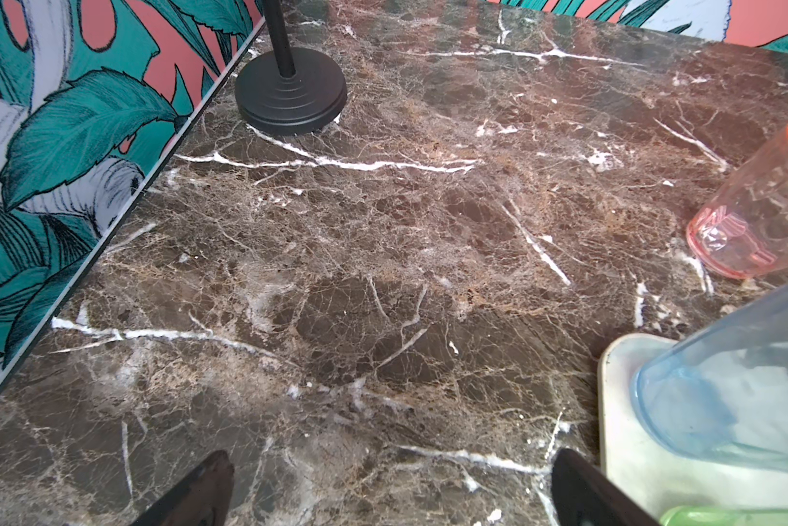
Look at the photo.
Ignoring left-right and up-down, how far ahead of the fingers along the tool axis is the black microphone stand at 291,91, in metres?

0.308

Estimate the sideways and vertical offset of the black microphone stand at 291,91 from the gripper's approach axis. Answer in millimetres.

left: 92, then up: 99

